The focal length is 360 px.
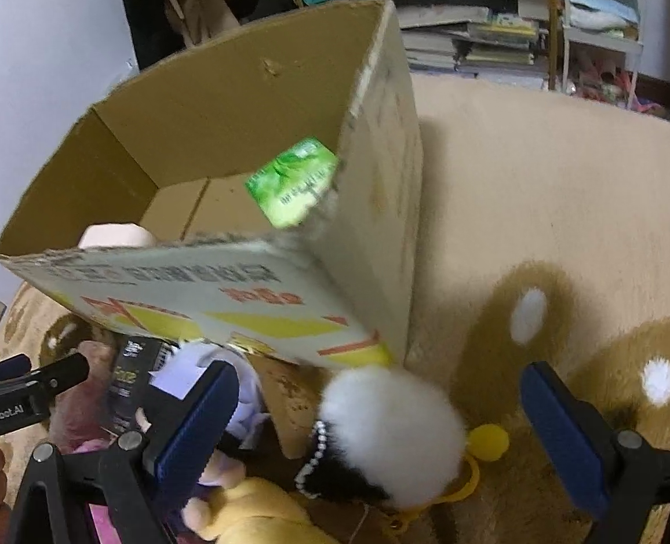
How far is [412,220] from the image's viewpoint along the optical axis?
0.561ft

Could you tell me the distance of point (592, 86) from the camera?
68.2 cm

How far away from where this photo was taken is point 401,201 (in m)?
0.143

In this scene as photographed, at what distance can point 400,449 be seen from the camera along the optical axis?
4.24 inches

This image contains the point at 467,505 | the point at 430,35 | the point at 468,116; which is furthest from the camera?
the point at 430,35

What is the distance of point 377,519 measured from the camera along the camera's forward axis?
105 millimetres

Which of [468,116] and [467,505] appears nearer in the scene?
[467,505]

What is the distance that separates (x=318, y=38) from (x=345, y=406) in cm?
17.6

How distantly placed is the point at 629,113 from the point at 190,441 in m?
0.353

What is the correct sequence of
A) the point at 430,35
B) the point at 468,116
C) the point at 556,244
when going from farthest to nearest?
the point at 430,35
the point at 468,116
the point at 556,244

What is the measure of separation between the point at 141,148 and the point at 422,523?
318 mm

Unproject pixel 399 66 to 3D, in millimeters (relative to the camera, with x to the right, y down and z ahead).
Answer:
(26, -90, 137)

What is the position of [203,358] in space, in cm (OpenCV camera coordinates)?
(-5.8, 3.8, 14.6)

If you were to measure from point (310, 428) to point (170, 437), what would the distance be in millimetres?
81

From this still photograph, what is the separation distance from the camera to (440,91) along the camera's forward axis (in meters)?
0.272

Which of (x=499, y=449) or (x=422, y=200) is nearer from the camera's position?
(x=499, y=449)

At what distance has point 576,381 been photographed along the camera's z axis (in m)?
0.125

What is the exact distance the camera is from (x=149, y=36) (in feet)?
2.533

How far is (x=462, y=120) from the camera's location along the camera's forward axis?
0.241m

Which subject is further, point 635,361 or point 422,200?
point 422,200

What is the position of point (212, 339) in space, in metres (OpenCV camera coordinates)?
(-0.059, 0.032, 0.162)

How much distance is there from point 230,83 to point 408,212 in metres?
0.138

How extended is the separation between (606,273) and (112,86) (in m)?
1.362
